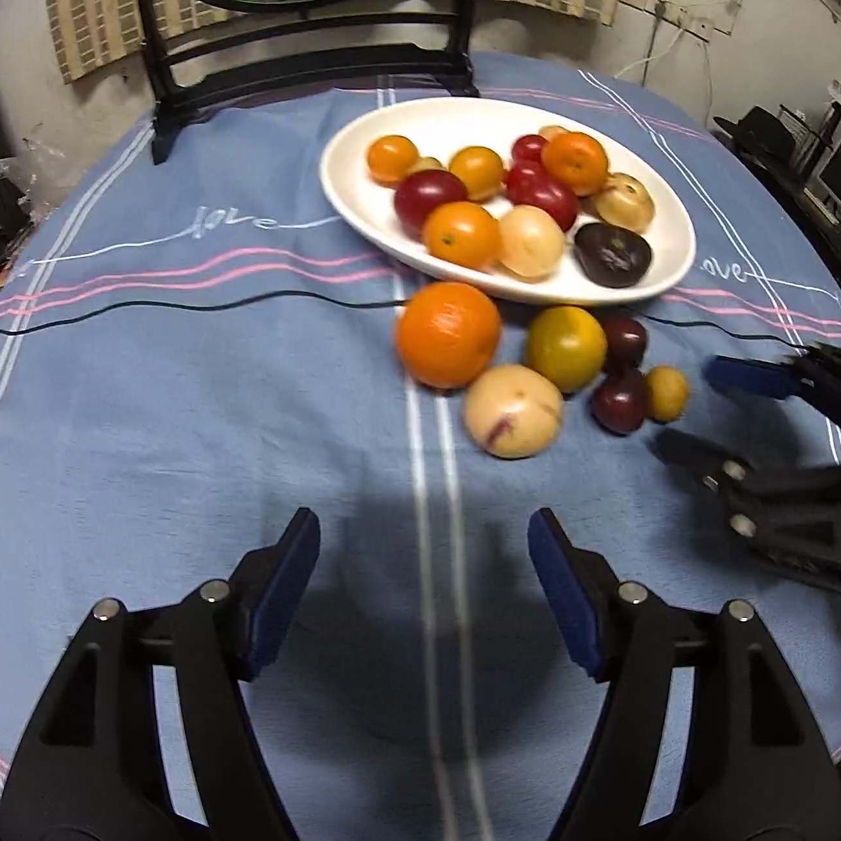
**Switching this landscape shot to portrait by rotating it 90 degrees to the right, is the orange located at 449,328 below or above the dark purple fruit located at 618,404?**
above

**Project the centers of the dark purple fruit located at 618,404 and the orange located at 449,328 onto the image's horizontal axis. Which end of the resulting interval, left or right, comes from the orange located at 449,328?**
left

